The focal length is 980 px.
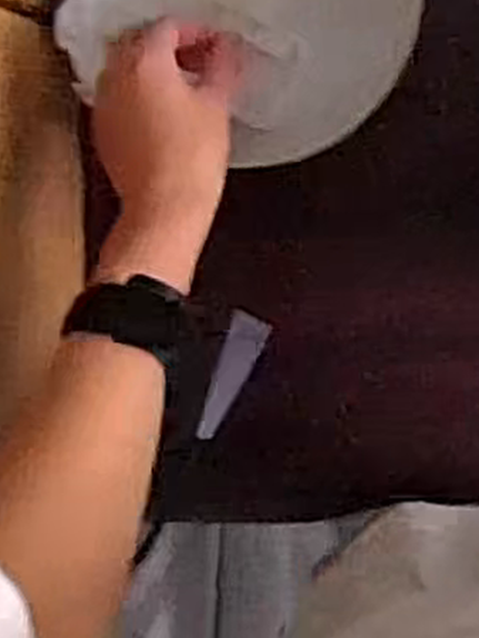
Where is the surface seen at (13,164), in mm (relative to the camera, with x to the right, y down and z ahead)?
(-127, -88, 560)

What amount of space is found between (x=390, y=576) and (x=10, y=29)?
0.358m

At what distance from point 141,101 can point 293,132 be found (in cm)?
11.2

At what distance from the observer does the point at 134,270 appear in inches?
18.54

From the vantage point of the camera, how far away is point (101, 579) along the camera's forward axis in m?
0.425

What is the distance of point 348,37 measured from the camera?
1.855ft

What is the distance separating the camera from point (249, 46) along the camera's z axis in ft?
1.853

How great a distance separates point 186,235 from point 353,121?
0.477 feet

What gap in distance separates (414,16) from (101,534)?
13.26 inches

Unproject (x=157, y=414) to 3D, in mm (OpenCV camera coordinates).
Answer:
(-37, 43, 461)

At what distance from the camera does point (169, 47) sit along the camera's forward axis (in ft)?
1.689

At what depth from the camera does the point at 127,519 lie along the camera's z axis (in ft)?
1.452

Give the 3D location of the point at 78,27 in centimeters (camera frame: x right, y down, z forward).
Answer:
(-9.9, -18.0, 60.3)

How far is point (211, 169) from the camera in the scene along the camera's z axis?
0.504 metres

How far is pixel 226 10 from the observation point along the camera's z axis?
1.888 ft

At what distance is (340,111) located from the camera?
1.873 feet
